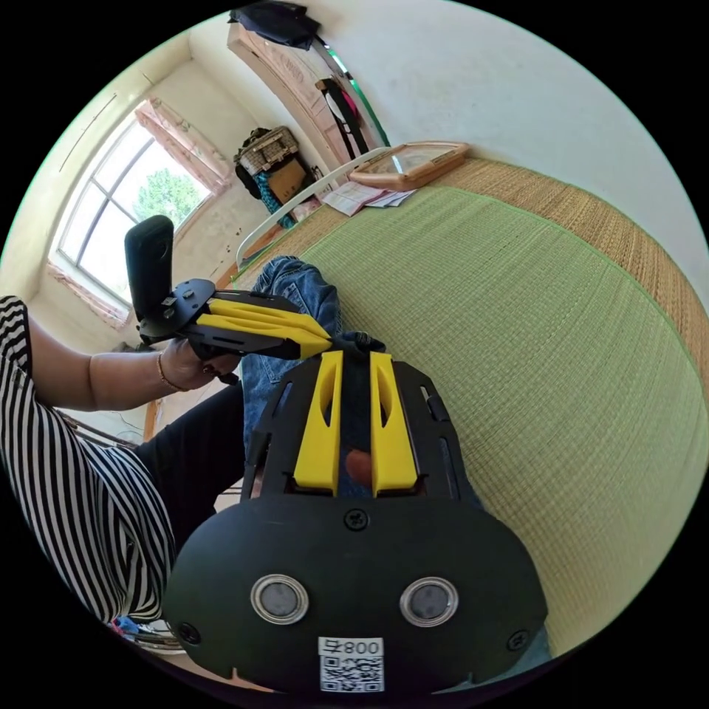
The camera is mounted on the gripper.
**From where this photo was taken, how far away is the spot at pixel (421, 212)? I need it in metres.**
It's 0.578 m away.

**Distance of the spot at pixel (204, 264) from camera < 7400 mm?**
yes

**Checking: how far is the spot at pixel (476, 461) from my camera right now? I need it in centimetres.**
The spot at pixel (476, 461) sits about 27.4 cm away.

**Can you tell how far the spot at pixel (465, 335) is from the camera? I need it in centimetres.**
I'd estimate 36.4 cm.

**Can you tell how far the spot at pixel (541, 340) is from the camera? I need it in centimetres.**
About 28.6 cm.

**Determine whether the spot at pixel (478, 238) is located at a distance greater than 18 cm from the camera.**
yes

